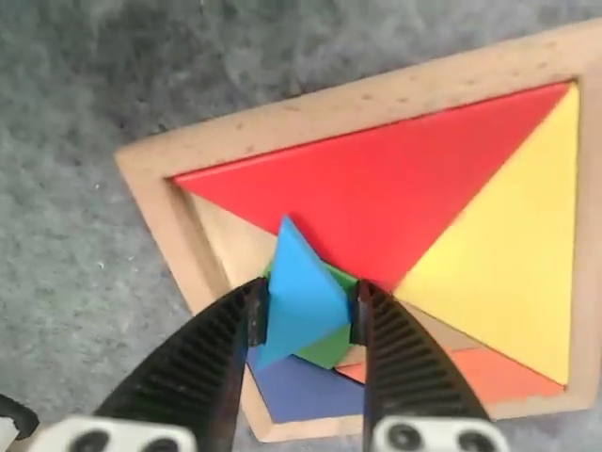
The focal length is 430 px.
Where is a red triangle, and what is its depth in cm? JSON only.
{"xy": [372, 195], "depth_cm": 11.1}
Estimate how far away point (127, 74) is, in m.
0.110
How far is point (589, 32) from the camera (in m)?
0.090
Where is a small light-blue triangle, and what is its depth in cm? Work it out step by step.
Position in the image: (308, 310)
Edge pixels: (269, 291), (347, 305)
Size in the image = √((347 - 269)² + (305 - 291)²) = 79 px
True size ≈ 2.2 cm
Depth = focal length × true size / size in the image = 430 × 2.2 / 79 = 12.0 cm
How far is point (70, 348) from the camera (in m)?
0.160
